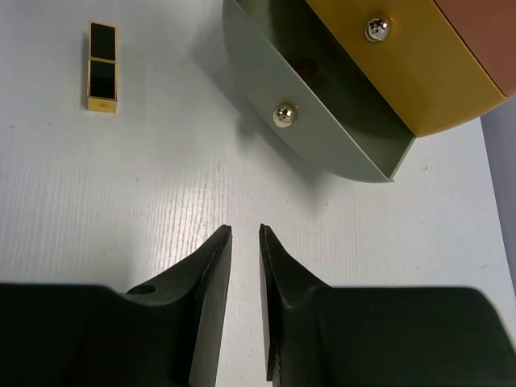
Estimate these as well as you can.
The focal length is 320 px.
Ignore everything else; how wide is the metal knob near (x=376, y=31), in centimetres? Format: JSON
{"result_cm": 2}
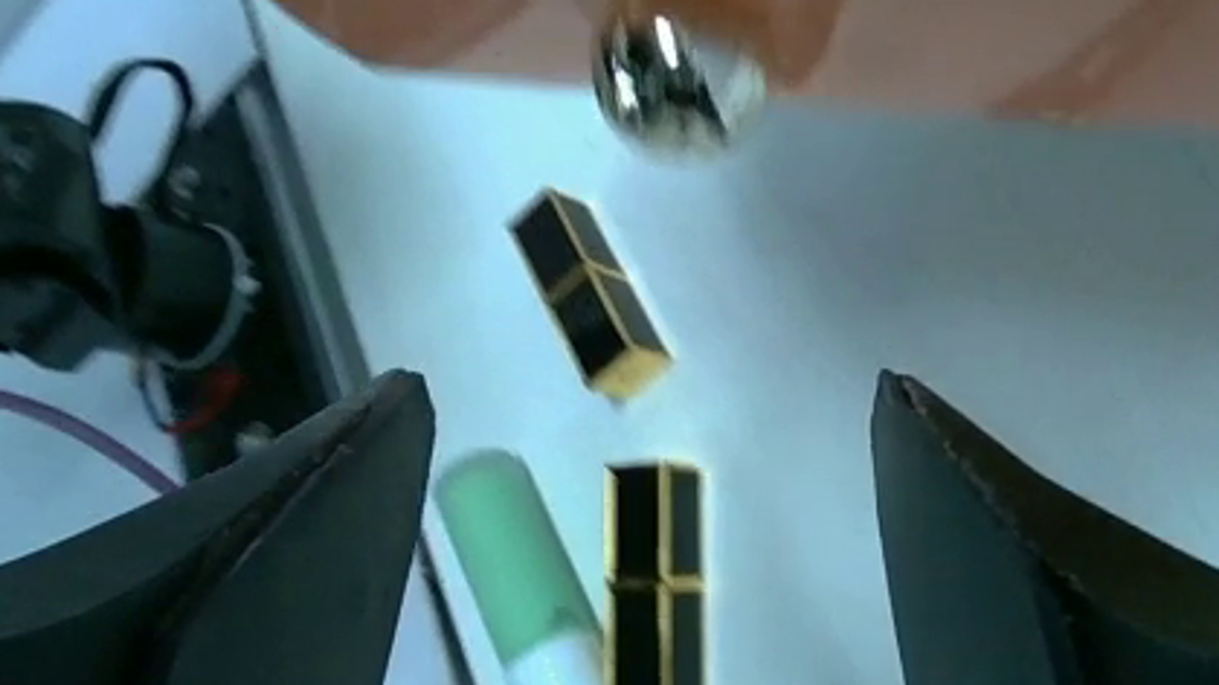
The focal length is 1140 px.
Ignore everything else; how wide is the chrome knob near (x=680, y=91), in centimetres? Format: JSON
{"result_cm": 2}
